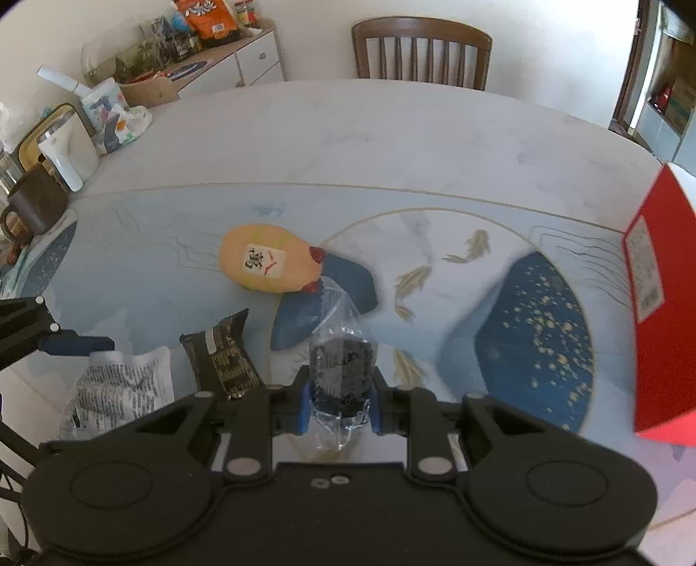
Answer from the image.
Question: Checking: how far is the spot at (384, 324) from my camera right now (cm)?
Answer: Roughly 22.3 cm.

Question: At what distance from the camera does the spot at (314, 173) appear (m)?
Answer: It's roughly 0.321 m from the lens.

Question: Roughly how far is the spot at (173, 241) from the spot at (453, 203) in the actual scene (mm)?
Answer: I'd say 276 mm.

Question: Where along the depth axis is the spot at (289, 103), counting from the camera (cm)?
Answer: About 43.1 cm from the camera.

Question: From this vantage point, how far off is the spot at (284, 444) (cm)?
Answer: It's about 18.5 cm away.

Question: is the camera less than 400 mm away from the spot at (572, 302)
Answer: Yes.

